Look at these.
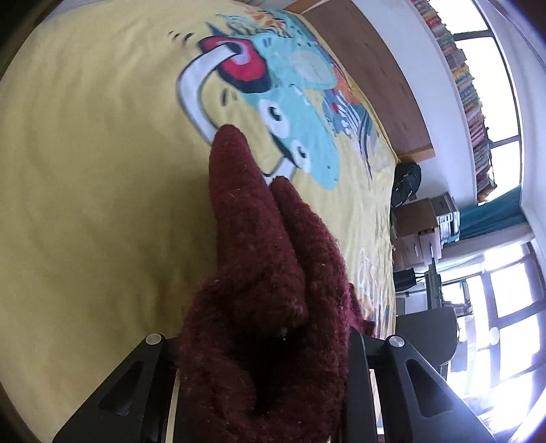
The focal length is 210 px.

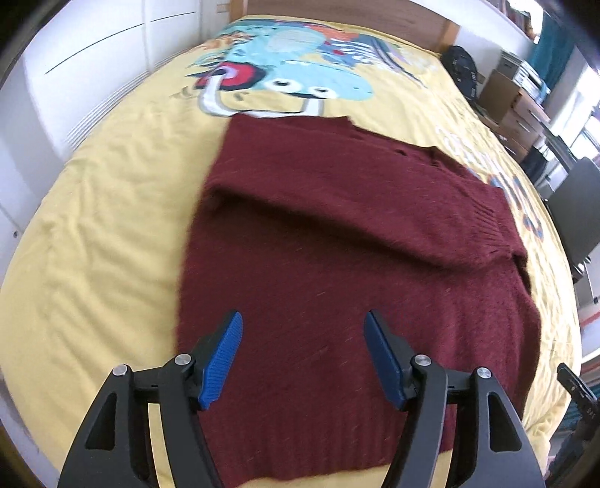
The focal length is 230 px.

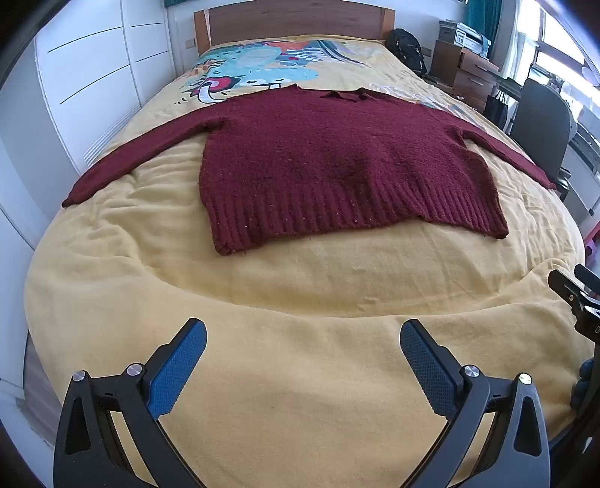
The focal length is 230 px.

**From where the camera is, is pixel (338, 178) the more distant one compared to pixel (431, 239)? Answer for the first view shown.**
No

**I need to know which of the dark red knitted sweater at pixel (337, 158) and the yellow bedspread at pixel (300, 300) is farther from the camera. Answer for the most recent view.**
The dark red knitted sweater

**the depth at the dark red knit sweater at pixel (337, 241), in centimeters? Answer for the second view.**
24.1 cm

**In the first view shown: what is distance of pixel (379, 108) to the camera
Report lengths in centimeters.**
132.7 cm

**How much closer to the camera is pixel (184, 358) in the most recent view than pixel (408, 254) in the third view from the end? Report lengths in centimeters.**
173.5 cm

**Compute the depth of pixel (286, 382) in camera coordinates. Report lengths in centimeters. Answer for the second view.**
17.8 cm

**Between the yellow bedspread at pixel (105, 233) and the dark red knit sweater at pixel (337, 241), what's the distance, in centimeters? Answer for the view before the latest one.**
30.7 cm

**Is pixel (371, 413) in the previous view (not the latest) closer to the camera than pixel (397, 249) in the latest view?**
Yes

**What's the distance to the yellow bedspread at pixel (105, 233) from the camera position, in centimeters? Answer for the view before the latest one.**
22.8 cm

